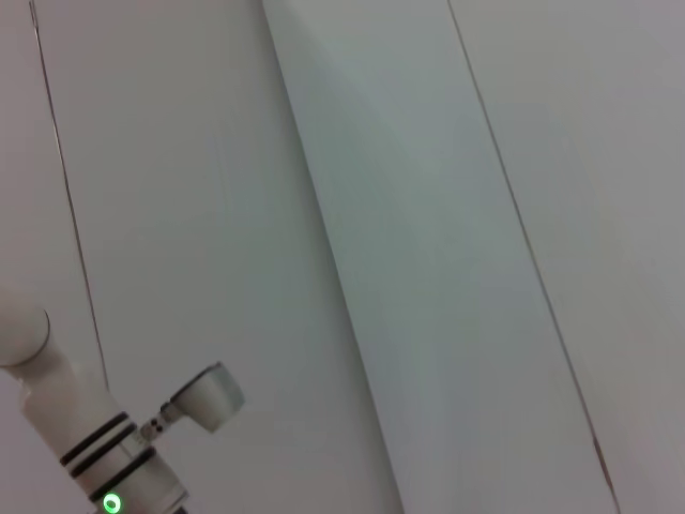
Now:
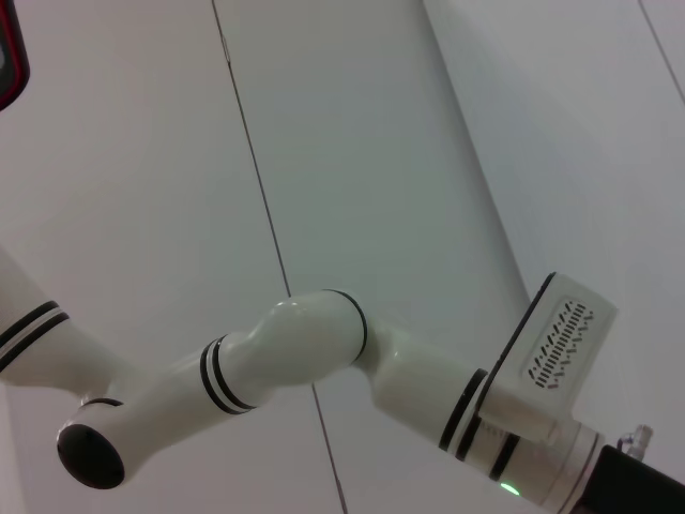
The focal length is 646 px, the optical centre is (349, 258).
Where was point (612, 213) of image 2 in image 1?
[422, 228]
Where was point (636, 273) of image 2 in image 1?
[439, 288]
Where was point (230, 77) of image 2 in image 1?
[33, 50]
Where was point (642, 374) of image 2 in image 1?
[441, 385]
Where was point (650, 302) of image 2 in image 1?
[450, 316]
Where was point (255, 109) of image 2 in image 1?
[60, 88]
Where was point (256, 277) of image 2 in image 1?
[48, 275]
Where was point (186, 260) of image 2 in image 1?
out of view
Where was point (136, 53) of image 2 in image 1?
out of view
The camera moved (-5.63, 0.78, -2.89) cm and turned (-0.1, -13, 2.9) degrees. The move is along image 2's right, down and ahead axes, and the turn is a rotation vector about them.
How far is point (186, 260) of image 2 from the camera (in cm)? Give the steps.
Same point in image 1: out of view, so can't triangulate
Depth by eye ~ 99.4 cm
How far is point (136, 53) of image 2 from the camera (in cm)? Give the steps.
Same point in image 1: out of view, so can't triangulate
Depth by eye ~ 107.7 cm
